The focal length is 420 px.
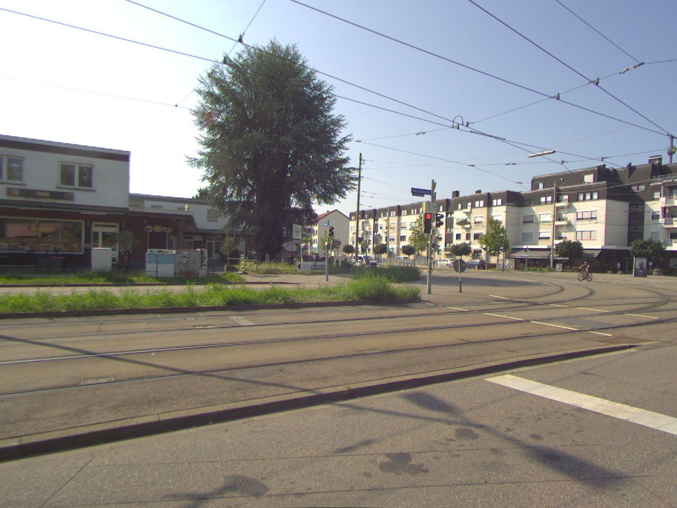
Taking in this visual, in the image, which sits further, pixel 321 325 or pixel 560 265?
pixel 560 265

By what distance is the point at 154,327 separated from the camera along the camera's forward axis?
317 inches

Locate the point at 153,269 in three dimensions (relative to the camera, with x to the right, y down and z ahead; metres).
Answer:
(-9.17, 0.71, 20.60)

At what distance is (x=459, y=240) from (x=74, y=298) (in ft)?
243

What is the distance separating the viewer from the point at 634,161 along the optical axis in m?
61.9

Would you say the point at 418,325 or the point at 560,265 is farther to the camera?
the point at 560,265

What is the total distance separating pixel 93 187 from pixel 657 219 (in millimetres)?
66481

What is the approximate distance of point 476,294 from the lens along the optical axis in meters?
16.4

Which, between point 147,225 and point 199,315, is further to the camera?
point 147,225

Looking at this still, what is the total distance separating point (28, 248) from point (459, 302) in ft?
80.4

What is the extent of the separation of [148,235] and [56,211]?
5.40 m

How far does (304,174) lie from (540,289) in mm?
19719

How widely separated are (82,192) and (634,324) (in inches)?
1039

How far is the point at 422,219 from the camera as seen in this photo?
16.9 meters

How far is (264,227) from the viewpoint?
36652 millimetres

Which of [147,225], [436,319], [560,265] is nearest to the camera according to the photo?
[436,319]

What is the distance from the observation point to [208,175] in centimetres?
3483

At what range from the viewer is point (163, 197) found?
151 ft

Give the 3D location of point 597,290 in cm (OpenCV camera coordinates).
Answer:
(1293, 174, 2084)

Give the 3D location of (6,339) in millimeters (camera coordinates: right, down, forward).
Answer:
(-5261, 1300, 6577)

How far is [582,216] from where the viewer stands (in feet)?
204

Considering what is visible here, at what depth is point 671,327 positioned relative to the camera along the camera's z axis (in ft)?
31.2

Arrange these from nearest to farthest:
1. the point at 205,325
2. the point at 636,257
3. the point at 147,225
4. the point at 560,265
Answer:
1. the point at 205,325
2. the point at 147,225
3. the point at 636,257
4. the point at 560,265
